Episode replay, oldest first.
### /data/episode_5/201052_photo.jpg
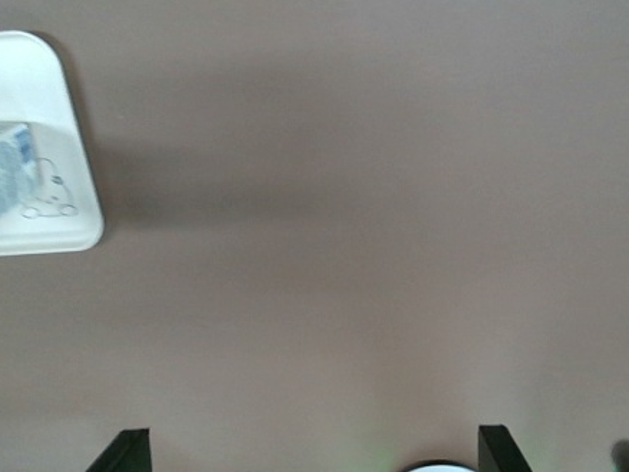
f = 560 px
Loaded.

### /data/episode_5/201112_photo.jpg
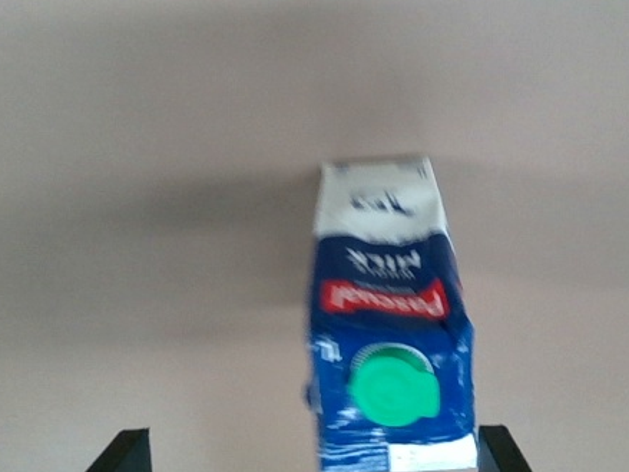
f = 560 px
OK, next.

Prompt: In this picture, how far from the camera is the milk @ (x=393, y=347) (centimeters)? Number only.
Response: 23.3

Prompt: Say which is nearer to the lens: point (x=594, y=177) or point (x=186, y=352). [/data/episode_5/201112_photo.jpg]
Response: point (x=594, y=177)

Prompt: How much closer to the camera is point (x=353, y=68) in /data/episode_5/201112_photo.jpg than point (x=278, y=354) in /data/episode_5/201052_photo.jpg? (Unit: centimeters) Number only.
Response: 29.0

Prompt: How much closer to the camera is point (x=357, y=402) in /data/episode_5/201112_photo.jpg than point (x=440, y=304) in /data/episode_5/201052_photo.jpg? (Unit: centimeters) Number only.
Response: 35.9

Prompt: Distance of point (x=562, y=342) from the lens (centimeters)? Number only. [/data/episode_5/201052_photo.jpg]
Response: 60.5

